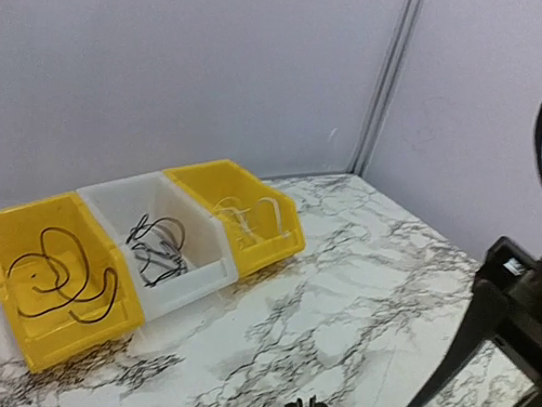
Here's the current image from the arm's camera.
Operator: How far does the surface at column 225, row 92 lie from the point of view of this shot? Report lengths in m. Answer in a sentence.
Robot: From the viewpoint of this photo, the surface at column 225, row 92 is 0.601 metres away.
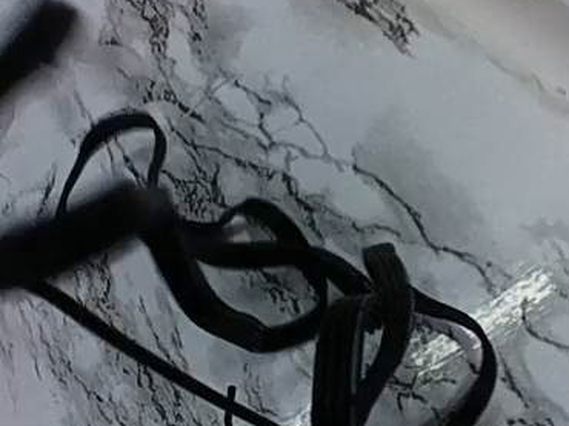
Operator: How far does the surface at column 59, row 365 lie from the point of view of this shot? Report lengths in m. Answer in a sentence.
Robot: From the viewpoint of this photo, the surface at column 59, row 365 is 0.160 metres away.
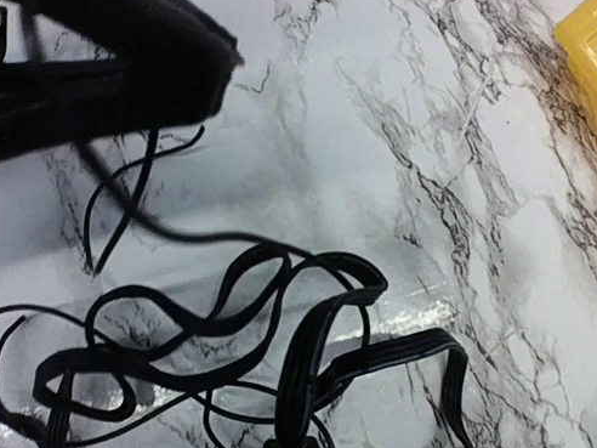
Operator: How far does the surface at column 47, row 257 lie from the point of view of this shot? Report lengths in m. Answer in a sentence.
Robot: From the viewpoint of this photo, the surface at column 47, row 257 is 0.138 metres away.
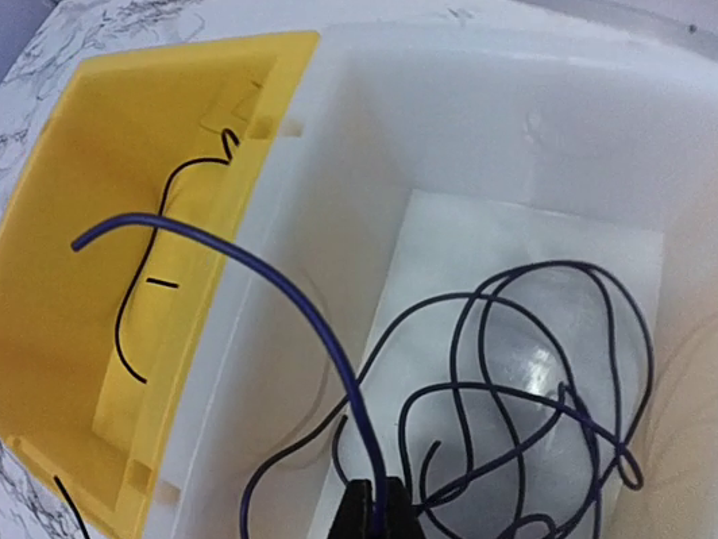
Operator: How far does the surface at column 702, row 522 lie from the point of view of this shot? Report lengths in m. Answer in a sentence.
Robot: From the viewpoint of this photo, the surface at column 702, row 522 is 0.067 metres away.
